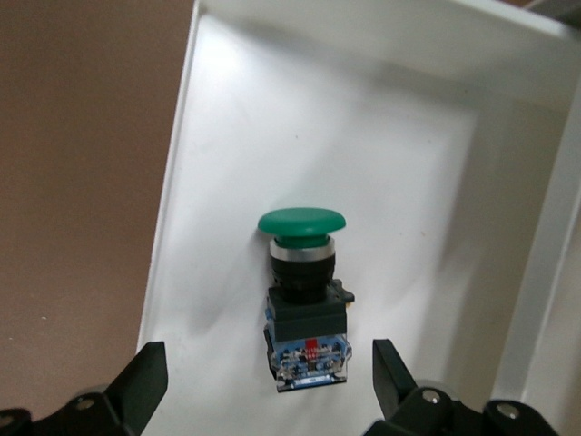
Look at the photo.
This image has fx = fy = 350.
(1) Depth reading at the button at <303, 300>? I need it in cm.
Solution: 14.9 centimetres
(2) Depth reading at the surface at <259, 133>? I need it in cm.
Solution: 16.4 centimetres
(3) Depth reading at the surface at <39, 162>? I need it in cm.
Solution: 22.7 centimetres
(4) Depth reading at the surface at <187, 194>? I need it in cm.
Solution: 16.1 centimetres
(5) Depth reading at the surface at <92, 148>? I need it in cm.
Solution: 23.1 centimetres
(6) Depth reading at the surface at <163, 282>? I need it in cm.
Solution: 16.3 centimetres
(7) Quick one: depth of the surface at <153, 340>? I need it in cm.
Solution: 16.6 centimetres
